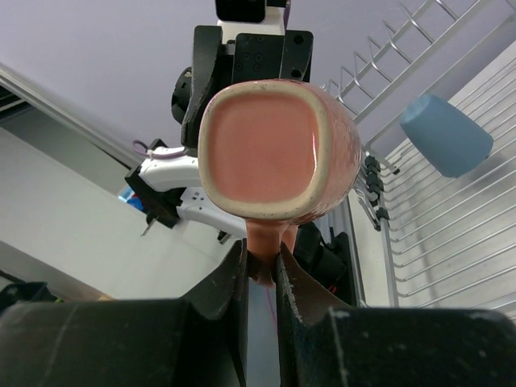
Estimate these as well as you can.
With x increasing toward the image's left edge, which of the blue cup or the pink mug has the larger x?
the pink mug

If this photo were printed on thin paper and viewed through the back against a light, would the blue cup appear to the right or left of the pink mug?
left

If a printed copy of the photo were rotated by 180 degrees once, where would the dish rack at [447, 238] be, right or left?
left

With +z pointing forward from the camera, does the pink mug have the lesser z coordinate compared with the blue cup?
yes

